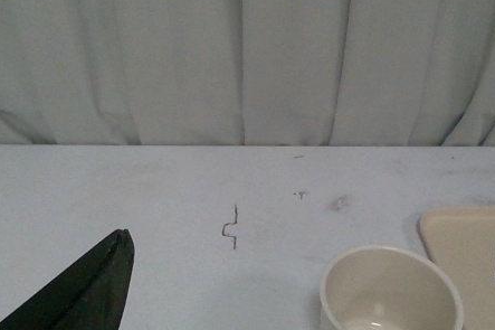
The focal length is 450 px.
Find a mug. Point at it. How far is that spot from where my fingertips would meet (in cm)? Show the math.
Where the fingertips would meet: pixel (304, 233), depth ≈ 10.2 cm
Mug: pixel (389, 318), depth ≈ 38.1 cm
Ahead = object depth - fingertip depth = 38.1 - 10.2 = 27.9 cm
Right of the fingertips ≈ 9.7 cm
Down from the fingertips ≈ 13.2 cm
Distance = sqrt(ahead^2 + right^2 + down^2) = sqrt(27.9^2 + 9.7^2 + 13.2^2) = 32.4 cm
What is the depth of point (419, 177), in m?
0.567
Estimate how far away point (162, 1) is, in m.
0.486
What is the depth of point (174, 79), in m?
0.547
